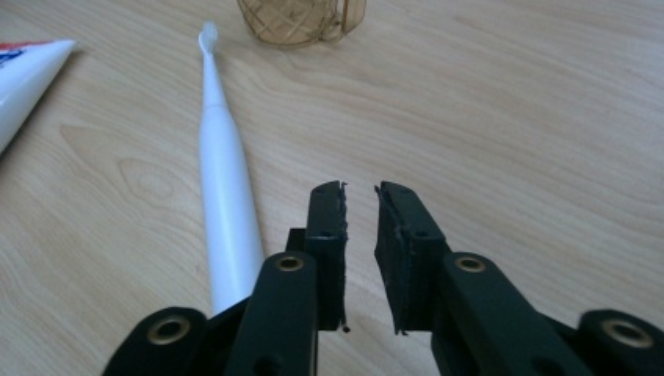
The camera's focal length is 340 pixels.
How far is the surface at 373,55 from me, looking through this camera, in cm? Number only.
24.0
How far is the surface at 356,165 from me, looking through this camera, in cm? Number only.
19.4
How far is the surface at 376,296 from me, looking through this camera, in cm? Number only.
15.6
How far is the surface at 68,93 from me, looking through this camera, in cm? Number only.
23.5
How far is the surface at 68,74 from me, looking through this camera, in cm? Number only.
24.5
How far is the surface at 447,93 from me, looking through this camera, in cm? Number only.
21.8
